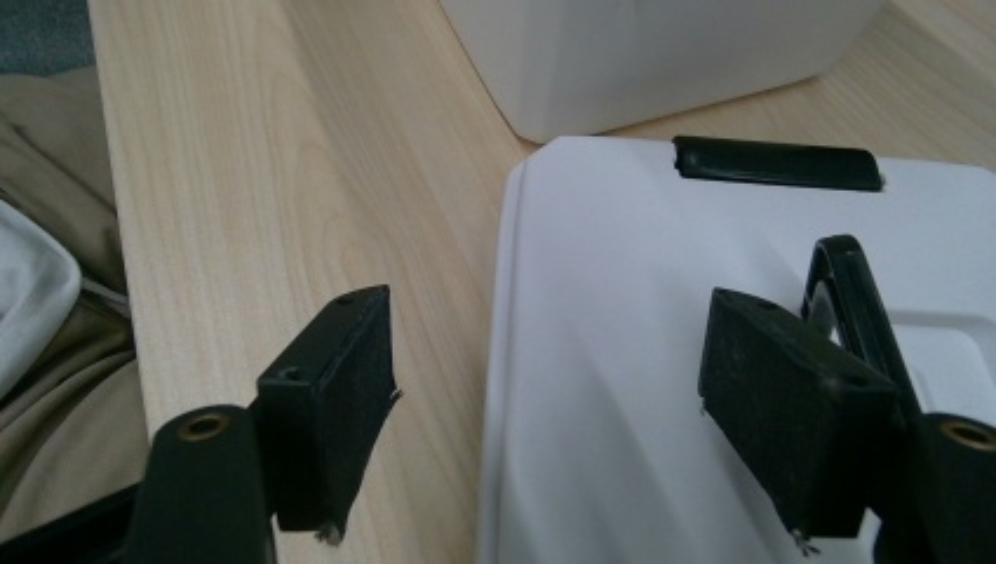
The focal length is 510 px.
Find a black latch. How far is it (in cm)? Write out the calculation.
Pixel: (776, 163)
Edge pixels: (678, 156), (877, 171)
Size in pixels = √((877 − 678)² + (171 − 156)²) = 200 px
True size ≈ 6.7 cm
Distance = focal length × true size / size in pixels = 510 × 6.7 / 200 = 17.1 cm
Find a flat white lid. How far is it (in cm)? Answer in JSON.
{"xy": [611, 388], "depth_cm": 13.2}
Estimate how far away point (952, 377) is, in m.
0.14
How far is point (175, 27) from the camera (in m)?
0.23
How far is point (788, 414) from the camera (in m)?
0.07
